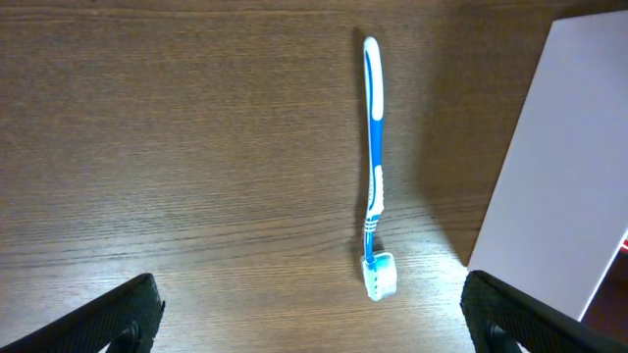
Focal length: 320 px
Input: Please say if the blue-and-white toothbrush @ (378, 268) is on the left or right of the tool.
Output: My answer: right.
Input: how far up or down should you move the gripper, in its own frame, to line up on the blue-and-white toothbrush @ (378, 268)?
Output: Move 95 mm down.
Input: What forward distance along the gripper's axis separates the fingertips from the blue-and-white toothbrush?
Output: The blue-and-white toothbrush is 114 mm ahead.
